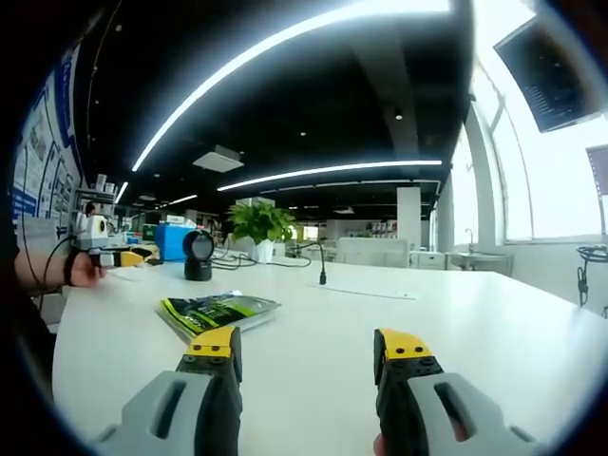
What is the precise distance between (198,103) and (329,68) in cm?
191.0

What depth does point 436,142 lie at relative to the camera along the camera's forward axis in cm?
285.1

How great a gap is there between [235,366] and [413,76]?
275.3cm

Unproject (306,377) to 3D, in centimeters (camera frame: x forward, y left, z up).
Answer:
(14.9, 0.8, -12.9)

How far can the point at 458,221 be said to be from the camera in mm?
3066

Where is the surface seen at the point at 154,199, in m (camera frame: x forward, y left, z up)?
(5.030, 5.343, 1.190)

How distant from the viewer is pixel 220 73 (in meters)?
1.439

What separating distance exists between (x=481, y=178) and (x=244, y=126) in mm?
3525

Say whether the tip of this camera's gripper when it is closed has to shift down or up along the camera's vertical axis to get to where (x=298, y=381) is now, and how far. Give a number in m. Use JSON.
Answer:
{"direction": "down", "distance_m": 0.073}

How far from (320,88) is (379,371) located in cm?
277.0

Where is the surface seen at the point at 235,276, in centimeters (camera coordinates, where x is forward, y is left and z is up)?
(57.6, 24.7, -12.9)

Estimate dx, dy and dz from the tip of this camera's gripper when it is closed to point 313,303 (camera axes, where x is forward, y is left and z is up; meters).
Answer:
(0.255, 0.014, -0.080)

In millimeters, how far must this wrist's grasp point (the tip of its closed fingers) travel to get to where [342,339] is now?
132

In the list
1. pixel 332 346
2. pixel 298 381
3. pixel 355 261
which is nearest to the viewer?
pixel 298 381

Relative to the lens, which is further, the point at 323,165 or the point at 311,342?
the point at 323,165

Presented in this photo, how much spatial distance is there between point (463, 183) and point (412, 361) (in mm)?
3679

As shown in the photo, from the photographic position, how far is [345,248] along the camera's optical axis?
1.250 metres

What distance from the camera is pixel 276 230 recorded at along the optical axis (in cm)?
96.5

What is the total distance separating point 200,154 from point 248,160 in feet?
3.569

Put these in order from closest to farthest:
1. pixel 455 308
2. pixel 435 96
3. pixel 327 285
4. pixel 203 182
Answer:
pixel 455 308, pixel 327 285, pixel 435 96, pixel 203 182

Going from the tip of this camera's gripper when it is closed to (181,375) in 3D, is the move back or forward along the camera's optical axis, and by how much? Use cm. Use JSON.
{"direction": "back", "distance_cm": 7.8}

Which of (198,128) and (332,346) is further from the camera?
(198,128)

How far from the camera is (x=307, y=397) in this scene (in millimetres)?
121

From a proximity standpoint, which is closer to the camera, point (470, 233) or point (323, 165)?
point (470, 233)

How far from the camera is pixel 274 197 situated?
5.315 meters

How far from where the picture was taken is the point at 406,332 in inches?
9.60

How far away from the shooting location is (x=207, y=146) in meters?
3.333
